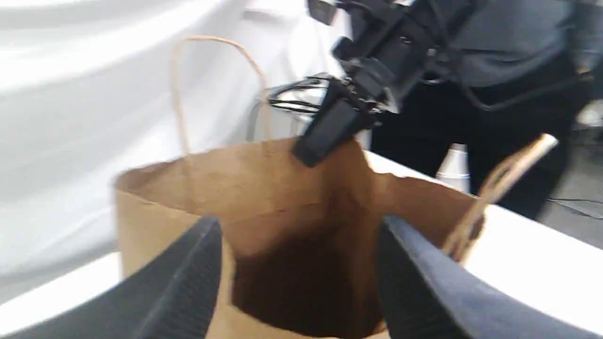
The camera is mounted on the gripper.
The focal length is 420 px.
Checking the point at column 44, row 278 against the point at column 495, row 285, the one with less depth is the point at column 495, row 285.
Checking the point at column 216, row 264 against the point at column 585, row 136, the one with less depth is the point at column 216, row 264.
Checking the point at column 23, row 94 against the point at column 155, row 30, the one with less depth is the point at column 23, row 94.
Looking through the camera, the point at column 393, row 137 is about 962 mm away.
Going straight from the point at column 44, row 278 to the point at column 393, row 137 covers 945 mm.
